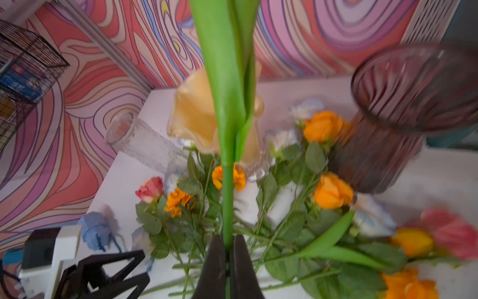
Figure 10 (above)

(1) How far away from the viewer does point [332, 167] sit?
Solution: 308 mm
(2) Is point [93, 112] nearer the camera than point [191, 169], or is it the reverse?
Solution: point [191, 169]
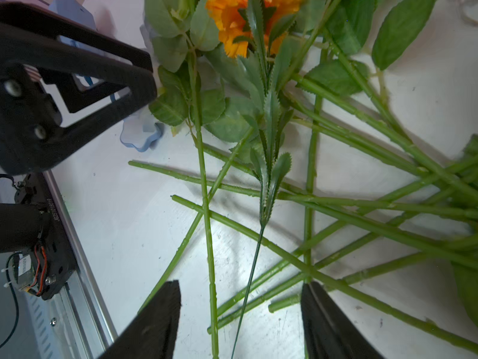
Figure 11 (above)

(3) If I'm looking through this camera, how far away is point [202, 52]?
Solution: 198 mm
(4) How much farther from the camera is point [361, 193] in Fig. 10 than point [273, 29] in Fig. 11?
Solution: 130 mm
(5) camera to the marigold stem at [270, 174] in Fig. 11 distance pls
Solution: 148 mm
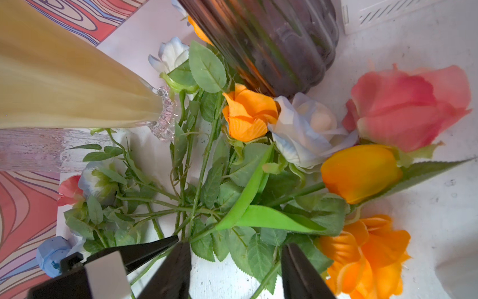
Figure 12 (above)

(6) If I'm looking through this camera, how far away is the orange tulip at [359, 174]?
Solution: 123 mm
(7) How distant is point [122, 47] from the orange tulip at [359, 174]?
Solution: 537 mm
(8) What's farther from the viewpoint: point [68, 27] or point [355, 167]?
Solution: point [68, 27]
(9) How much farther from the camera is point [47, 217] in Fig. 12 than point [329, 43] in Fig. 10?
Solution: 199 mm
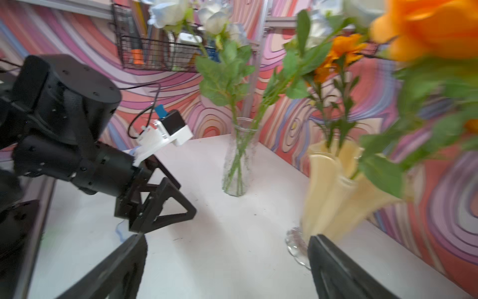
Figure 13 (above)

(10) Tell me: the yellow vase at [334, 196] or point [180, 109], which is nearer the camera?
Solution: the yellow vase at [334, 196]
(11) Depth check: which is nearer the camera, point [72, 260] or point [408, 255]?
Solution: point [72, 260]
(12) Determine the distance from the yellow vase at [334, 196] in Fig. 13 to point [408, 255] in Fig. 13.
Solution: 367 mm
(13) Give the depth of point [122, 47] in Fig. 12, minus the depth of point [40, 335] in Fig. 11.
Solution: 163 mm
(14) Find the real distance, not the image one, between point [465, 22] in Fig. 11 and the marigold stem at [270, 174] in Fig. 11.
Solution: 177 mm
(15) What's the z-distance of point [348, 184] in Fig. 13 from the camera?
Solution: 227 mm
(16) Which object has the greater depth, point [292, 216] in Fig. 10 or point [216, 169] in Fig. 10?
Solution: point [216, 169] in Fig. 10
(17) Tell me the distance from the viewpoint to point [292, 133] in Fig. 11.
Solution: 182 mm
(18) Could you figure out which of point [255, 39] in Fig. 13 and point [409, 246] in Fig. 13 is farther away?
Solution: point [255, 39] in Fig. 13
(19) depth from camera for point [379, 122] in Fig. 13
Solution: 476 mm
